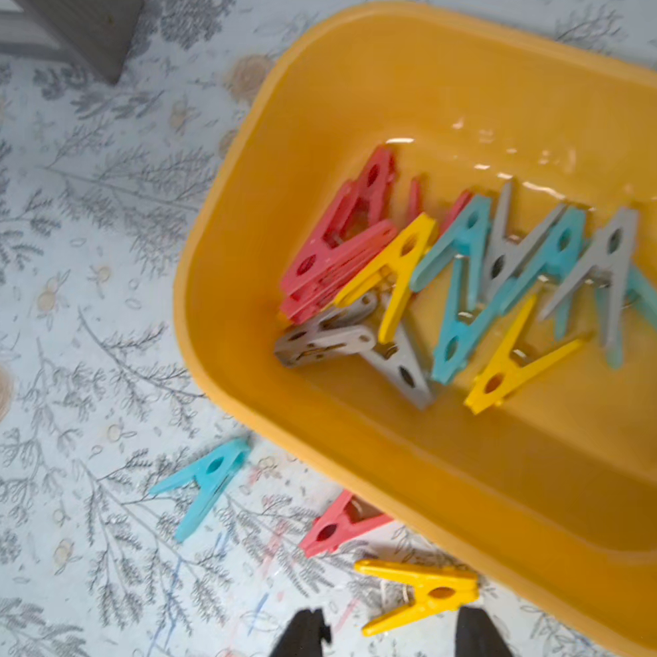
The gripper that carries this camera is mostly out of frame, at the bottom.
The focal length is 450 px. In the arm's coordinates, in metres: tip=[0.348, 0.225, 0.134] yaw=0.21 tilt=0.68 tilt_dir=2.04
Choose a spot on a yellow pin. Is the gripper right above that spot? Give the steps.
Yellow pin: at (418, 590)
Going straight down, the gripper lands at: (440, 544)
Error right in the picture: about -0.009 m
Error up in the picture: about -0.018 m
Picture right, in the arm's axes = (cos(yaw), sin(yaw)) = (cos(0.21), sin(0.21)) = (0.978, 0.208)
Picture up, in the arm's axes = (-sin(yaw), cos(yaw)) = (-0.208, 0.978)
Move = error right * picture right + error up * picture up = -0.009 * (0.978, 0.208) + (-0.018) * (-0.208, 0.978) = (-0.005, -0.019) m
New position = tip + move = (0.348, 0.225) + (-0.005, -0.019) = (0.343, 0.206) m
Distance to move = sqrt((-0.005)^2 + (-0.019)^2) = 0.01965 m
Lined up (within 0.02 m)? 0.01965 < 0.02, so yes
